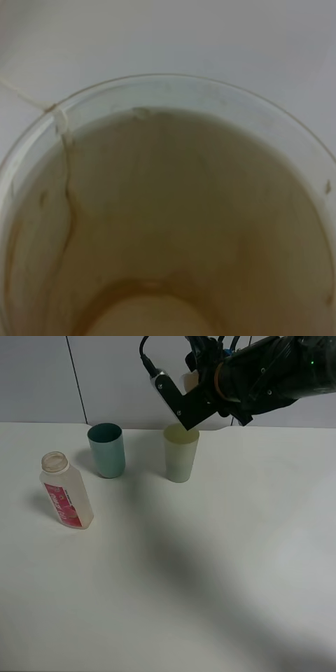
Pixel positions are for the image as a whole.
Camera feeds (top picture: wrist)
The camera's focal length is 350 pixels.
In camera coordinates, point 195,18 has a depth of 21.5 cm.
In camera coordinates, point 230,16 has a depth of 21.1 cm.
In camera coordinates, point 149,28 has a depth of 21.7 cm.
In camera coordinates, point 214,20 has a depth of 21.3 cm.
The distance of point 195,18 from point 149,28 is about 2.9 cm.
